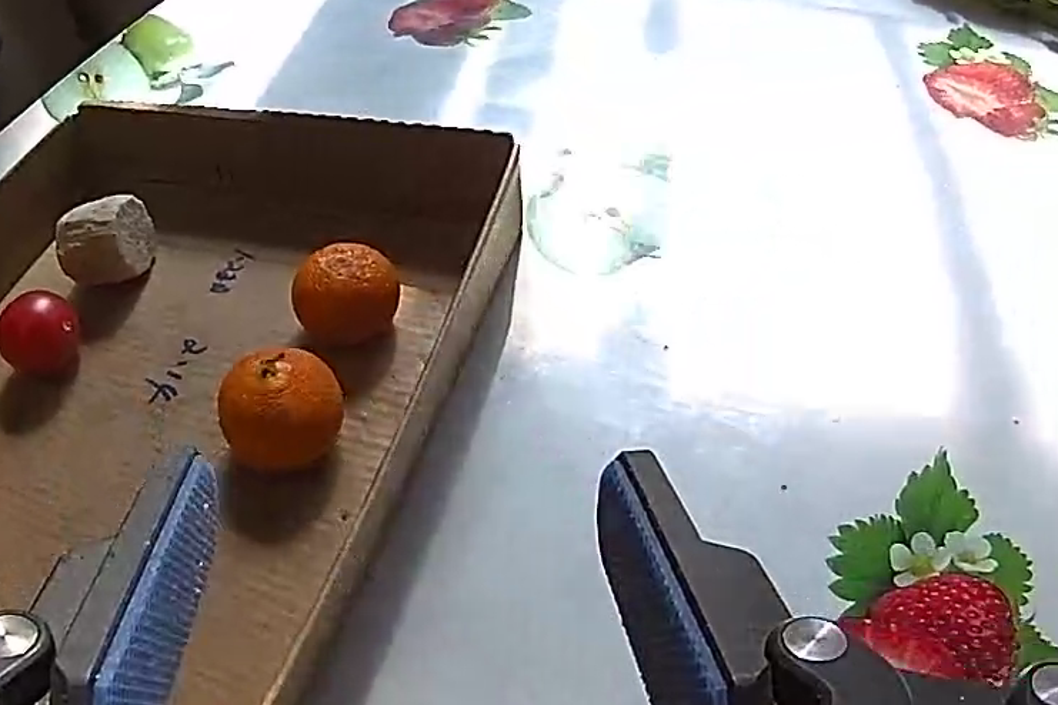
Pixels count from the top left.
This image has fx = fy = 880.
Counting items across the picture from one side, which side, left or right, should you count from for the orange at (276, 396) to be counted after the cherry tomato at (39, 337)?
left
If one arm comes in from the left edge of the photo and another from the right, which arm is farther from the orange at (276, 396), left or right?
right
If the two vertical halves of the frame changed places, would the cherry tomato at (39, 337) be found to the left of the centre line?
no
